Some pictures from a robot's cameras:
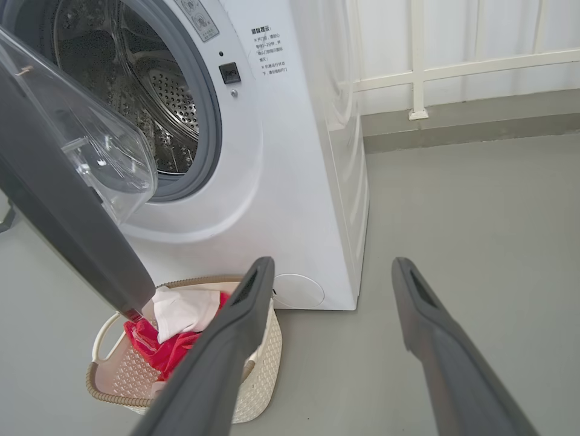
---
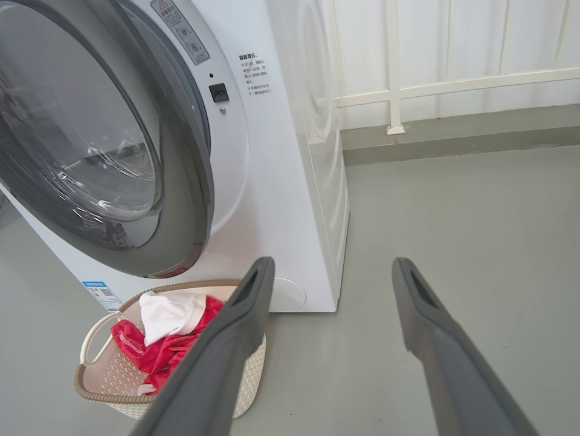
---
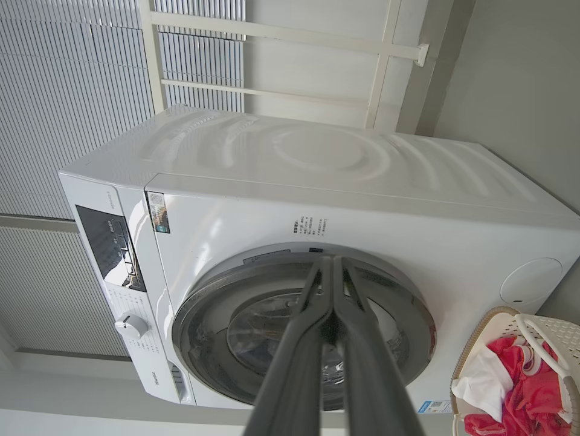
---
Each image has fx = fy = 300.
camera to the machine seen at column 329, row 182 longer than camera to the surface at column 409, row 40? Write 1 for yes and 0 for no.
0
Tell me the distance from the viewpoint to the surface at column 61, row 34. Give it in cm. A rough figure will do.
Roughly 134 cm.
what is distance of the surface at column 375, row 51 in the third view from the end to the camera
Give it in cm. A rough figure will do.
Roughly 121 cm.
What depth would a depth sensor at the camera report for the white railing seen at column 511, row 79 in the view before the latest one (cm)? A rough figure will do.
Roughly 111 cm.
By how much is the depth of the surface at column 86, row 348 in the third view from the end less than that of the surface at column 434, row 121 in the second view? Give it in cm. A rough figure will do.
59 cm.
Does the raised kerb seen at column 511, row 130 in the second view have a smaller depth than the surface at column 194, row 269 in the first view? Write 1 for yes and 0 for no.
0
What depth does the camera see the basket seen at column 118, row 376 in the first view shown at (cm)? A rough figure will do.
Roughly 53 cm.
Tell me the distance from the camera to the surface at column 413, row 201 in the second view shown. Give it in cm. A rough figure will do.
Roughly 97 cm.
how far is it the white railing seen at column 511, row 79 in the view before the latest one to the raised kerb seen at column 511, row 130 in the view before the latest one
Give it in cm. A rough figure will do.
Roughly 20 cm.
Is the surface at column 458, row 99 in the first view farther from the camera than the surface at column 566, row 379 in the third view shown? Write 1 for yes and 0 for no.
1
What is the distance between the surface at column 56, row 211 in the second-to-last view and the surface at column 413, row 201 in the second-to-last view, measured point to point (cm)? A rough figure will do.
Roughly 93 cm.
